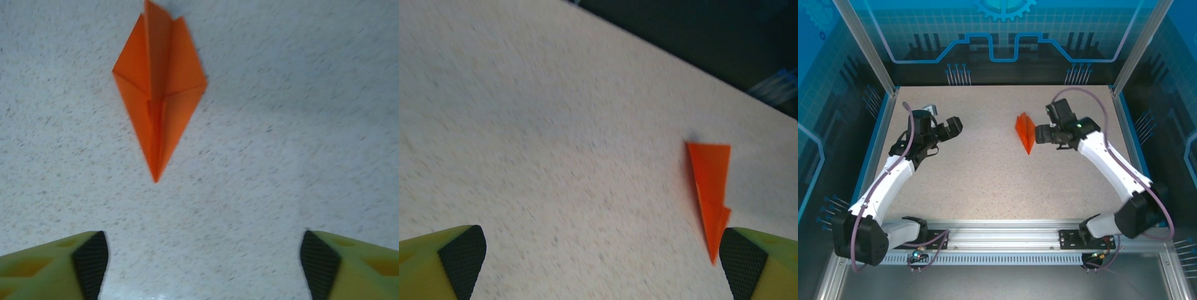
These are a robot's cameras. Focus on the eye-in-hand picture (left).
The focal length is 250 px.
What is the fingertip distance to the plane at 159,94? I'd put it at 22.3 cm.
